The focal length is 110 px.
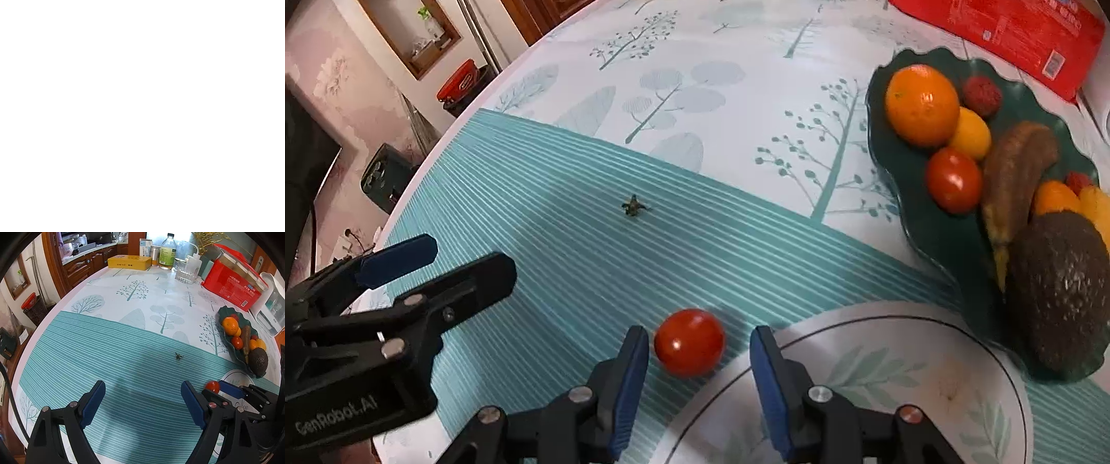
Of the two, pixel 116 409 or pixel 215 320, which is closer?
pixel 116 409

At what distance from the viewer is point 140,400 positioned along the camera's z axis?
0.482ft

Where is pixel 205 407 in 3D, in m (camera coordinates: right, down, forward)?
(0.049, 0.042, 0.067)

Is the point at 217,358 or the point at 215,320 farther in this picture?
the point at 215,320

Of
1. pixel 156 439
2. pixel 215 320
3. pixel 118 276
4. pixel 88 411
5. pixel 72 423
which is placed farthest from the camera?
pixel 118 276

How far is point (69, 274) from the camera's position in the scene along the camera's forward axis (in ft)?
2.423

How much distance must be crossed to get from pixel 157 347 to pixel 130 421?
0.415 feet

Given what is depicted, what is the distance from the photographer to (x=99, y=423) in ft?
0.411

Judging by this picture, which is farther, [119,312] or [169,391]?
[119,312]

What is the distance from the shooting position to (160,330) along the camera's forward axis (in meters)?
0.207

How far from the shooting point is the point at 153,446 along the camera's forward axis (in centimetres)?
11.3

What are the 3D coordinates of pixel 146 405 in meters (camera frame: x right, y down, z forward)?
(0.007, 0.075, 0.144)

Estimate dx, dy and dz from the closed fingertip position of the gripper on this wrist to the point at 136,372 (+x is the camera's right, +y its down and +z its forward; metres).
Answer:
(-0.008, -0.005, 0.036)

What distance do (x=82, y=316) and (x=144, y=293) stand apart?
171 mm

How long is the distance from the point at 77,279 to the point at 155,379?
140.1 cm

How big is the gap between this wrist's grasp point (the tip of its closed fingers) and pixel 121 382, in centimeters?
4.1

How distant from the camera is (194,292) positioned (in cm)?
30.4

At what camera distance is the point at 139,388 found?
15.4cm

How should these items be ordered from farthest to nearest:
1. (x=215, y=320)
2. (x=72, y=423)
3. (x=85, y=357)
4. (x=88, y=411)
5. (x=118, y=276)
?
1. (x=118, y=276)
2. (x=215, y=320)
3. (x=85, y=357)
4. (x=88, y=411)
5. (x=72, y=423)

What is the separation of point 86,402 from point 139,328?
16.3cm

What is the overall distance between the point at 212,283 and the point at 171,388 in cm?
42.5

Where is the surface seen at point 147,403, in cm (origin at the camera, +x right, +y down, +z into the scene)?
(0.9, 7.3, 14.5)

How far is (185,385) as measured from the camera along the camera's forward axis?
10.2 centimetres

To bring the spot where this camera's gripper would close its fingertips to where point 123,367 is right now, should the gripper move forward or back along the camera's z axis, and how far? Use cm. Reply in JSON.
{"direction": "forward", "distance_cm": 3.8}

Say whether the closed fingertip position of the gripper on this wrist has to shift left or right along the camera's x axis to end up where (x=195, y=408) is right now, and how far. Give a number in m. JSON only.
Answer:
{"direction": "right", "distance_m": 0.045}

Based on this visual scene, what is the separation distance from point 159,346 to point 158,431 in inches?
5.48

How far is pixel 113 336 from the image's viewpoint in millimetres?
194
